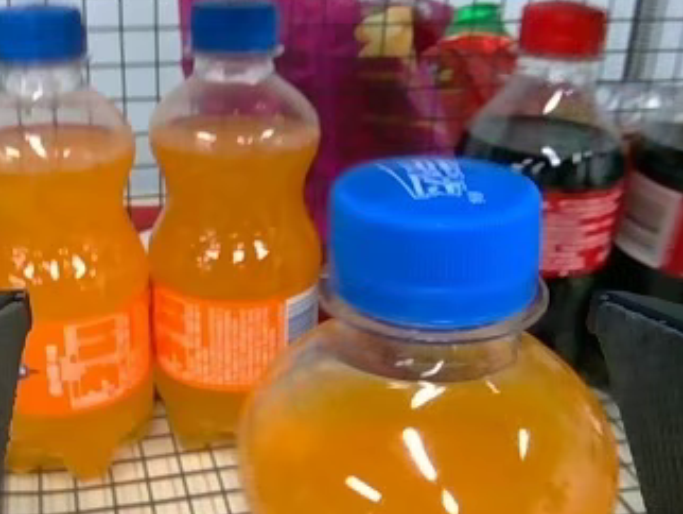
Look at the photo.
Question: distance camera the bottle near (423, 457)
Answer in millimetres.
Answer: 116

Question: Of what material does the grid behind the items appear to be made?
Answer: The grid appears to be made of metal wire.

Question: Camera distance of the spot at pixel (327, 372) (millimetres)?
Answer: 124

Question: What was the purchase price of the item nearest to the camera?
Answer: The purchase price cannot be determined from the photo.

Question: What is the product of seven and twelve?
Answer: Eighty-four

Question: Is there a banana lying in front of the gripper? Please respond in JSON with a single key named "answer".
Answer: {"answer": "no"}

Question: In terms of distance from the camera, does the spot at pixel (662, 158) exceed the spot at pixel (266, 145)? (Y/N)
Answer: Y

